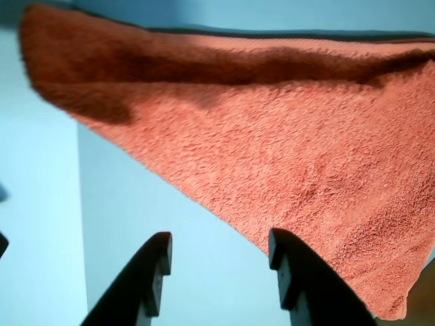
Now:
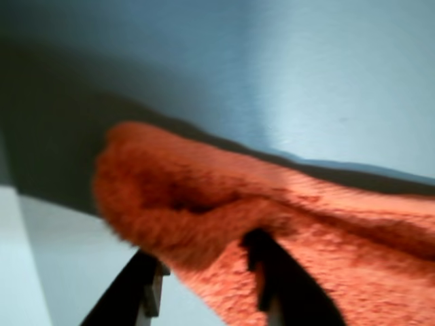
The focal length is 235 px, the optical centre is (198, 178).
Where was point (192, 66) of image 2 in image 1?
out of view
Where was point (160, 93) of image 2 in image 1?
out of view
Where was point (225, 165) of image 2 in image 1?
out of view
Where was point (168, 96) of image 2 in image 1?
out of view
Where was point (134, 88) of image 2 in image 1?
out of view
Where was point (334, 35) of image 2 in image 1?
out of view
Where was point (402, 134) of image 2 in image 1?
out of view
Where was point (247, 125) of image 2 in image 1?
out of view
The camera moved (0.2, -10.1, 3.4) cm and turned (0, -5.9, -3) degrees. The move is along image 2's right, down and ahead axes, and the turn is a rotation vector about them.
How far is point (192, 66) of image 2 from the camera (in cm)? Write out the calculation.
In image 1: out of view, so can't triangulate
Depth ≈ 5.5 cm
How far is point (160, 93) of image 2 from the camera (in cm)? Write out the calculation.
In image 1: out of view, so can't triangulate
Depth ≈ 5.8 cm
